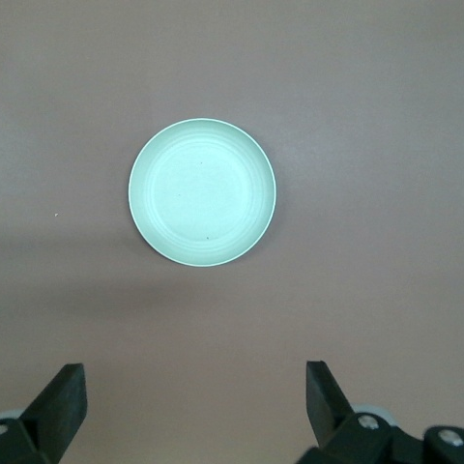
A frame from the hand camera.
Along the tool axis, the green plate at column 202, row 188 sits beyond the tool tip by 435 millimetres.
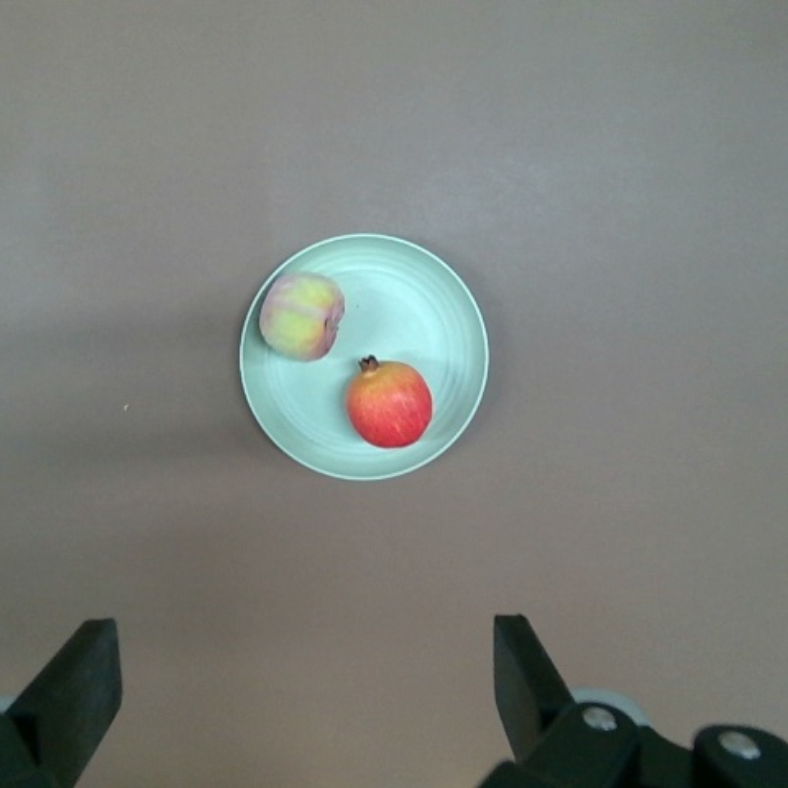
Along the tool axis, the green plate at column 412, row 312 sits beyond the tool tip by 432 millimetres.
